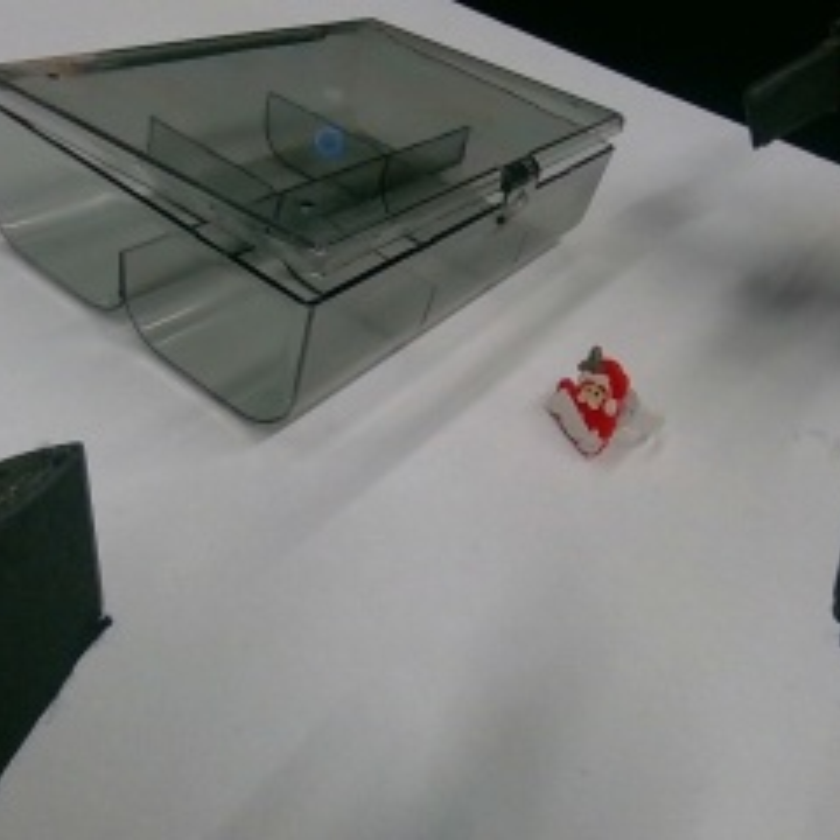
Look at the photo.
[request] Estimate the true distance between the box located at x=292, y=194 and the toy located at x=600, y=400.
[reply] The real-world distance between the box and the toy is approximately 116 millimetres.
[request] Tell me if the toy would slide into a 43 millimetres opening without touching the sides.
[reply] Yes
